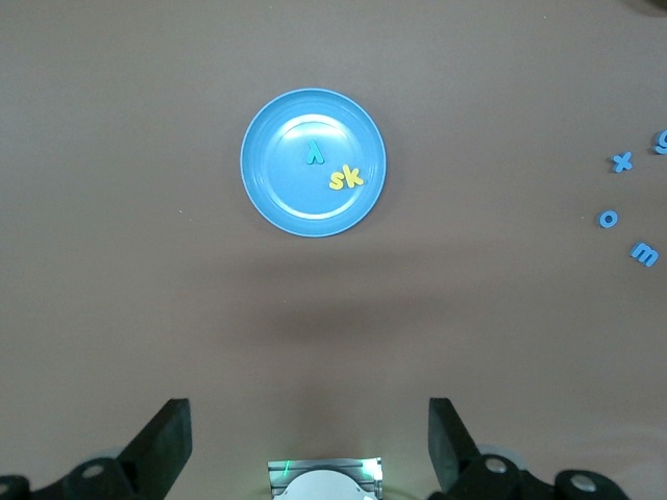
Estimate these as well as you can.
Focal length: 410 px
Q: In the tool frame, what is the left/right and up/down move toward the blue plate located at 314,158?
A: Shift 2.2 cm to the left and 15.9 cm up.
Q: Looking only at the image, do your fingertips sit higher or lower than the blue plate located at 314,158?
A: The fingertips are lower in the image.
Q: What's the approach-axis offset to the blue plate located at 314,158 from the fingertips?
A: About 41.0 cm, forward only.
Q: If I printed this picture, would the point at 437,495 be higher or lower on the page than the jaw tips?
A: In the picture, the point at 437,495 appears lower than the jaw tips.
